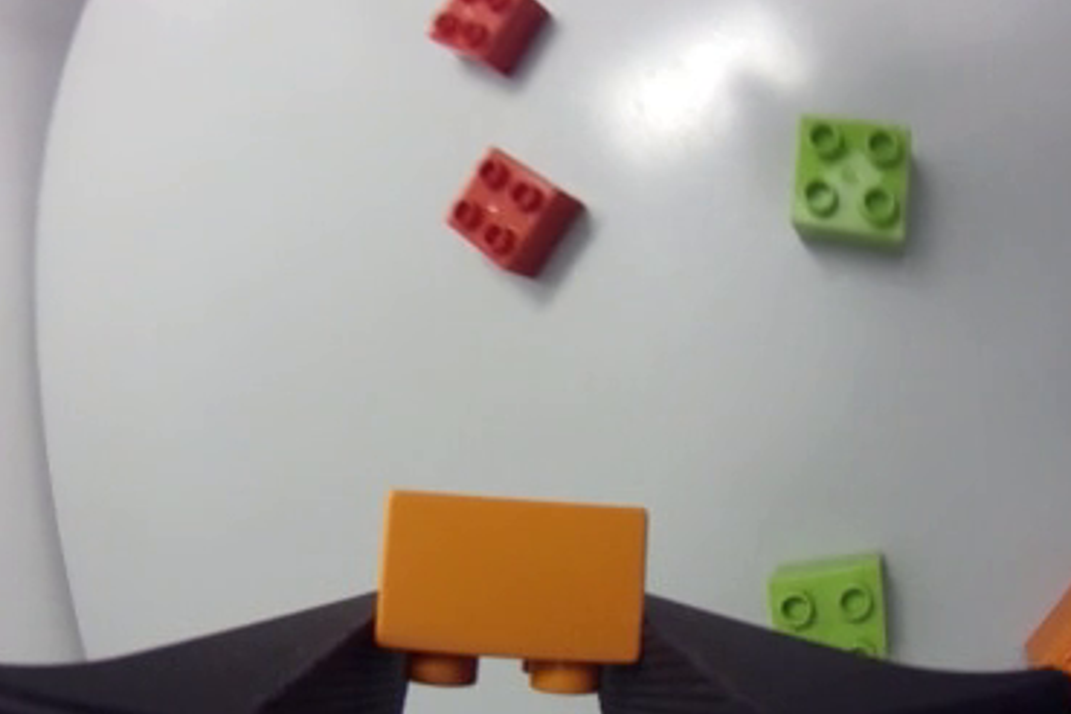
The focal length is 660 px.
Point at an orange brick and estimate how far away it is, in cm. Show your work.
Position in the image: (512, 570)
Endpoints: (379, 585), (643, 602)
Size in the image = √((643 - 379)² + (602 - 585)²) = 265 px
True size ≈ 3.2 cm
Depth = focal length · true size / size in the image = 660 · 3.2 / 265 = 8.0 cm
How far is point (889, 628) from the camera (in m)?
0.157
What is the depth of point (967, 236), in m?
0.142
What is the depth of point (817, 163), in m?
0.149
